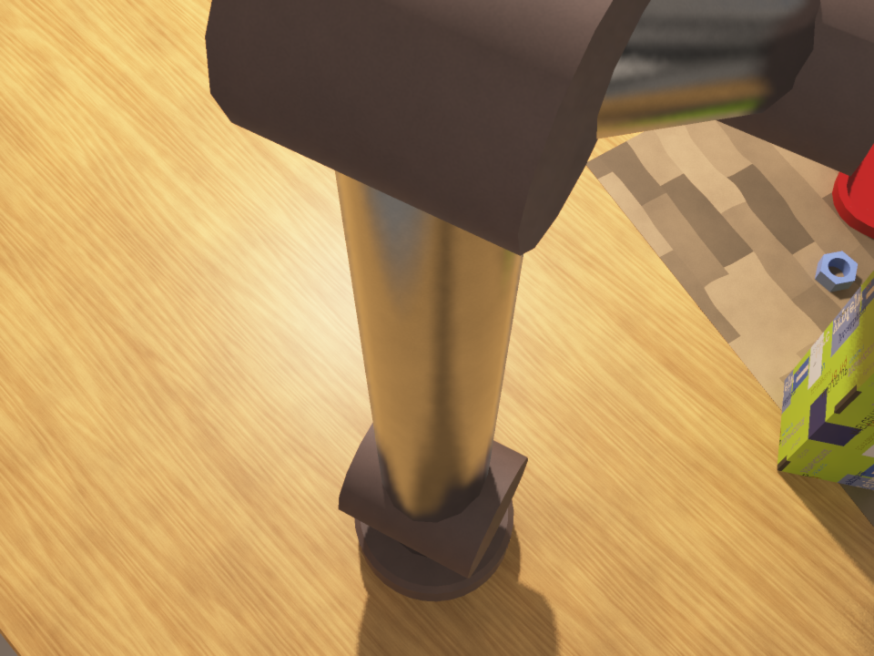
What is the depth value of the spot at (778, 460), in centimetres? Roughly is fine. Answer: approximately 74 cm
depth from camera for the nut at (838, 262)
Report lengths in centimetres. Roughly is fine. Answer: approximately 80 cm
Compared with the spot at (455, 438), is the spot at (346, 494) farther from the camera? Answer: yep
What's the range from the camera to the spot at (692, 35), in centimetres? Roughly is fine. Answer: approximately 29 cm
please estimate depth for the spot at (478, 523)
Report lengths in centimetres. Roughly is fine. Answer: approximately 59 cm
